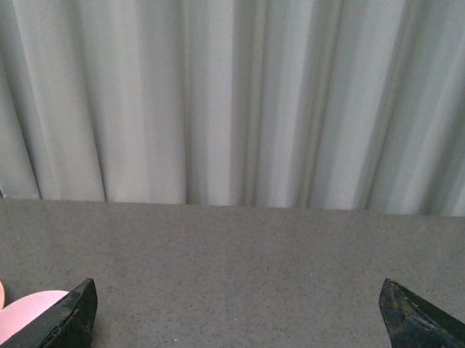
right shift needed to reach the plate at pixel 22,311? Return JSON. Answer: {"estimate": false}
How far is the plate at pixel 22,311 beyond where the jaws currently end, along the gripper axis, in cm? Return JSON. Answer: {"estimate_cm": 23.2}
